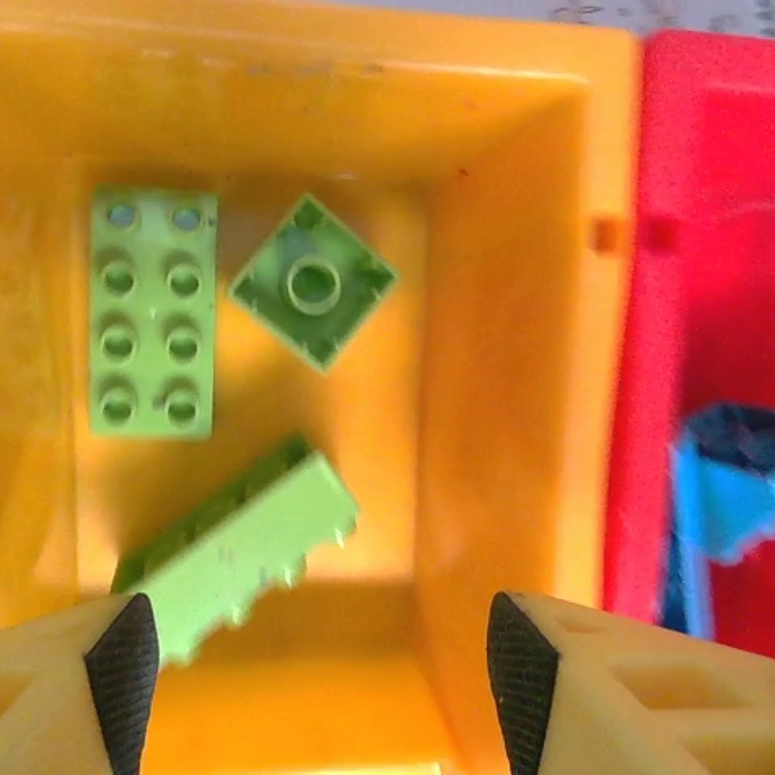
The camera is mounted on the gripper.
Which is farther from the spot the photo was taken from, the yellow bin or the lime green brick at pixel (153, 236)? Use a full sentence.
Of the two, the yellow bin and the lime green brick at pixel (153, 236), the farther is the lime green brick.
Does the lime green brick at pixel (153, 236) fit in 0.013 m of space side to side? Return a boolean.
false
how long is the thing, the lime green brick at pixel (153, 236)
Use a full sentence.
The longest measurement of the lime green brick at pixel (153, 236) is around 0.06 m.
